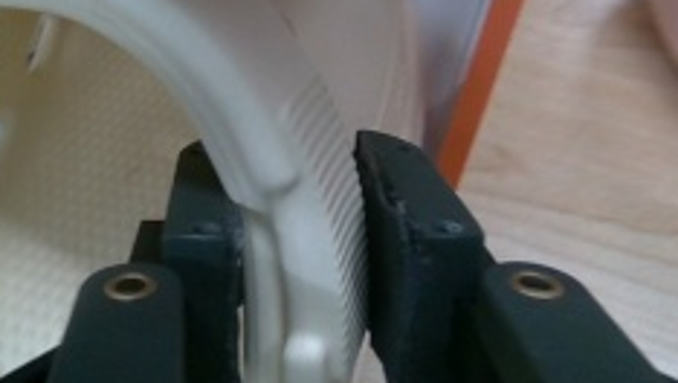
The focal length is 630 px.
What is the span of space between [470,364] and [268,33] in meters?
0.049

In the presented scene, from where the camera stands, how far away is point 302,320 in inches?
3.25

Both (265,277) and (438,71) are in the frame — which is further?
(438,71)

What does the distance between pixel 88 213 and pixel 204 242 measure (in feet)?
0.376

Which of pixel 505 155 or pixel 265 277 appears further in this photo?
pixel 505 155

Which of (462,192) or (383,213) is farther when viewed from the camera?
(462,192)

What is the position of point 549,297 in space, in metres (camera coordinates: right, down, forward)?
(0.023, 0.012, 0.075)

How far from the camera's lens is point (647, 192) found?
7.28 inches

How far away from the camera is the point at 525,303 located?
73 millimetres

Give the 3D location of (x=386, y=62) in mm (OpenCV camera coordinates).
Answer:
(11, -31, 154)

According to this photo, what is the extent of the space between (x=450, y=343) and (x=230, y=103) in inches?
1.59

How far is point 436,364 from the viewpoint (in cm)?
8.2

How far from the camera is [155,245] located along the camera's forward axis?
84mm

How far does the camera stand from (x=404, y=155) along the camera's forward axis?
0.328 ft

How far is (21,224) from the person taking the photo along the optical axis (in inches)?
6.77

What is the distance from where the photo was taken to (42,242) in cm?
17.4

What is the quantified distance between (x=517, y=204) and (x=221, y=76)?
0.126m

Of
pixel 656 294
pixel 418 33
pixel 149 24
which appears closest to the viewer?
pixel 149 24

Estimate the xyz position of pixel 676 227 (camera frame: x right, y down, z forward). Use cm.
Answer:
(8.8, 0.9, 18.1)

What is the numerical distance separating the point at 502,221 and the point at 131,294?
0.130 meters

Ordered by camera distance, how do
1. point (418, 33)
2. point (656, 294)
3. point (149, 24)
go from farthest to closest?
point (418, 33) > point (656, 294) > point (149, 24)

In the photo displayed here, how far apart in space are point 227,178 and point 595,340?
4.6cm

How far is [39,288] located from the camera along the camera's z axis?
17.0 centimetres
